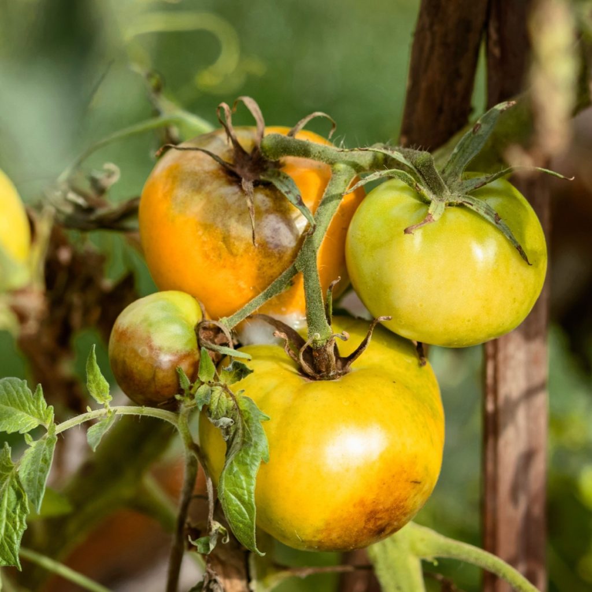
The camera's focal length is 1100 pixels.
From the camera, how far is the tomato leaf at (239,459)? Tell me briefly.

The range from the camera to the tomato leaf at (239,459) is 0.316m.

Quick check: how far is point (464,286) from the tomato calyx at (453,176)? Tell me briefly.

The tomato calyx at (453,176) lies at a distance from point (464,286) of about 0.037m.

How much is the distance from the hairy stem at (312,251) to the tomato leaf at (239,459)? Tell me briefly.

The hairy stem at (312,251) and the tomato leaf at (239,459) are 0.068m apart.

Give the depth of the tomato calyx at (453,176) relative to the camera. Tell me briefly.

Along the camera's viewing axis, the tomato calyx at (453,176) is 0.342m out.

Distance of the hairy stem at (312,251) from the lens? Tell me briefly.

The hairy stem at (312,251) is at a depth of 0.338m.

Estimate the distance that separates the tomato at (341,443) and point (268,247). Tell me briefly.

A string stretched from the tomato at (341,443) to point (268,247) would measure 0.071m.

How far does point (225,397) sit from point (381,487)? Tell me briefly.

distance from point (381,487) to point (225,397) is roughly 0.054m

